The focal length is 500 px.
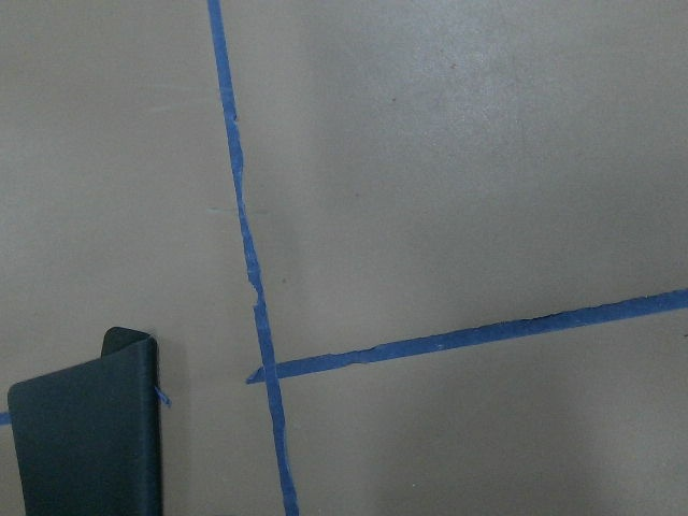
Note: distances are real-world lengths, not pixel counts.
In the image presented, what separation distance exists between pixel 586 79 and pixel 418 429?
0.759 feet

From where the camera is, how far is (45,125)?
1.345 ft

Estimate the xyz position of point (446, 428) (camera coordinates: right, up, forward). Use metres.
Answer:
(0.061, -0.103, 0.298)

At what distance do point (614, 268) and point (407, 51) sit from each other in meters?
0.184

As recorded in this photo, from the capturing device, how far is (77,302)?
385mm

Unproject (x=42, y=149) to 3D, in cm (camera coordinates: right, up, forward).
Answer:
(-25.0, 8.8, 40.9)

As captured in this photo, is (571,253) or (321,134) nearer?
(571,253)

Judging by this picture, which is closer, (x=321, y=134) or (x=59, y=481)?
(x=321, y=134)

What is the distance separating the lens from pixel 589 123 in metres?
0.289

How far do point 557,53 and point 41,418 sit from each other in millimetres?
443

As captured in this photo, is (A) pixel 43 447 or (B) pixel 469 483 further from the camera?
(A) pixel 43 447

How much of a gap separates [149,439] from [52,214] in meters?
0.199

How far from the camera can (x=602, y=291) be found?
0.918 ft

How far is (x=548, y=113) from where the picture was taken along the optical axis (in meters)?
0.296

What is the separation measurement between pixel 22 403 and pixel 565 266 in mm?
408

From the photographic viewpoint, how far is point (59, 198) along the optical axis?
39.9cm

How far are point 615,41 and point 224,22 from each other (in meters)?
0.264

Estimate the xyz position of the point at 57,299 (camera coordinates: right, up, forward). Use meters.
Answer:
(-0.227, -0.034, 0.392)

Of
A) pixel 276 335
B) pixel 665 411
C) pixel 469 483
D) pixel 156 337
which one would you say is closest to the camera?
pixel 665 411

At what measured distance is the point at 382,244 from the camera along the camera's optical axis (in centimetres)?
31.9

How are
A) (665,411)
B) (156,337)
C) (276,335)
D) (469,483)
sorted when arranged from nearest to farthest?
(665,411)
(469,483)
(276,335)
(156,337)

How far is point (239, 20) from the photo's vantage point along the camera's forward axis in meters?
0.363

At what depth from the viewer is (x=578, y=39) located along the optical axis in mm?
294
